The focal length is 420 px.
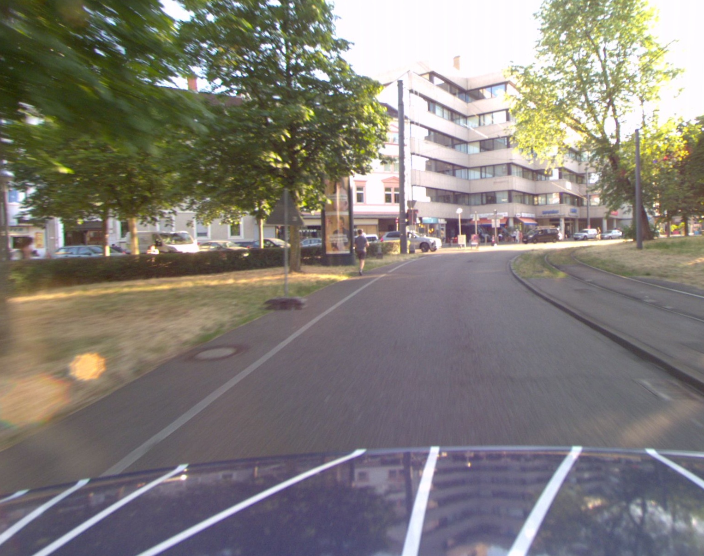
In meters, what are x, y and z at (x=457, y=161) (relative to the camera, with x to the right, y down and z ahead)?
(15.49, -16.78, 57.41)

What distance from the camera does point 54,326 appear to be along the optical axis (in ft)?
26.9

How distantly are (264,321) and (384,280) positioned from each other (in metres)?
6.64

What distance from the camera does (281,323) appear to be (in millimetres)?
8440

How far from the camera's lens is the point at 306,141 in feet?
45.4

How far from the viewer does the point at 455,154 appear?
56.8 m

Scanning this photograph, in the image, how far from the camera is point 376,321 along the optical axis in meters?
8.22

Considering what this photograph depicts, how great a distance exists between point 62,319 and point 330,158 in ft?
33.8

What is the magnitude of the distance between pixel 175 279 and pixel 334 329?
10167 millimetres

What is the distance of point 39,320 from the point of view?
28.5 ft

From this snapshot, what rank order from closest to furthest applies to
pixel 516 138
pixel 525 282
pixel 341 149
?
pixel 525 282 → pixel 341 149 → pixel 516 138

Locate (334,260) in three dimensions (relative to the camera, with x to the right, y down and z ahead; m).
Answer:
(-0.57, -0.83, 19.01)

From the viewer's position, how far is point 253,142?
43.7 feet

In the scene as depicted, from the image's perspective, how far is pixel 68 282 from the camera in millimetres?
14392

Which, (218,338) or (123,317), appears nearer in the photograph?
(218,338)

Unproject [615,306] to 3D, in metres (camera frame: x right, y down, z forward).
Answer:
(5.56, 0.62, 8.03)

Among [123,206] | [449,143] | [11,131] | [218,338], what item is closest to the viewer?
[11,131]

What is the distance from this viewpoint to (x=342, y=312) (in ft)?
30.6

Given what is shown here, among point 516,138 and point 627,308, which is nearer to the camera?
point 627,308

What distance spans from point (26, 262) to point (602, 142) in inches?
1382

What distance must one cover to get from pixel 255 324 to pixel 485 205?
56345mm

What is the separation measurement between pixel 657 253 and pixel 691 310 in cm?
1243

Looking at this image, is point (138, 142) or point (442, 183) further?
point (442, 183)
